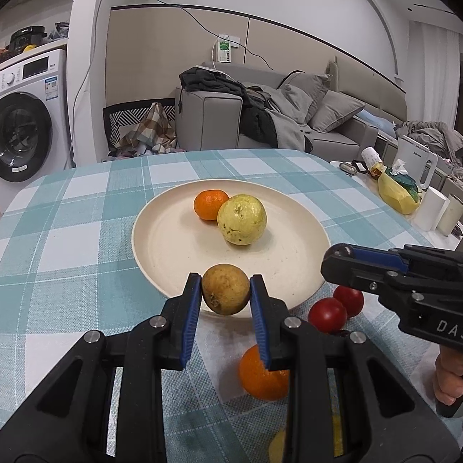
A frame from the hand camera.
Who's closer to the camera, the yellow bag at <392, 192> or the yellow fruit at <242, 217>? yellow fruit
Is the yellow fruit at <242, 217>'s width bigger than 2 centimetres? Yes.
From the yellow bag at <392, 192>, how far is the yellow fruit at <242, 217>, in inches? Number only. 23.4
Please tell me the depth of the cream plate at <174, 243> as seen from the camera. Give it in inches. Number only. 8.6
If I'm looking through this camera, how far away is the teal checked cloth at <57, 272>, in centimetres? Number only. 16.9
